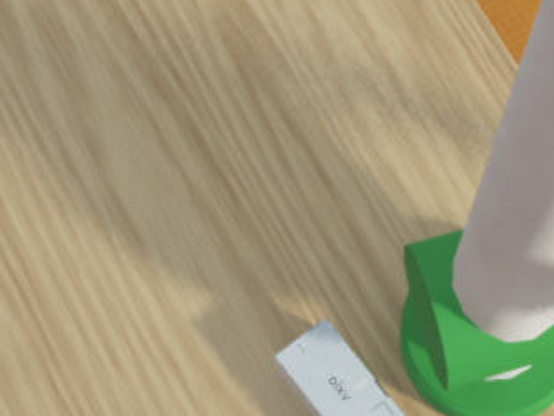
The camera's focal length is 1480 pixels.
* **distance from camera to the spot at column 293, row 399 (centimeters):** 107
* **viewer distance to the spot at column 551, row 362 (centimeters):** 104
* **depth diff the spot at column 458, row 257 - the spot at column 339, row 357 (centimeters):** -15
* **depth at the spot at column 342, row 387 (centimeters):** 104
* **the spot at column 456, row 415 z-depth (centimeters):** 104
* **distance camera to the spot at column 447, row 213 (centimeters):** 112
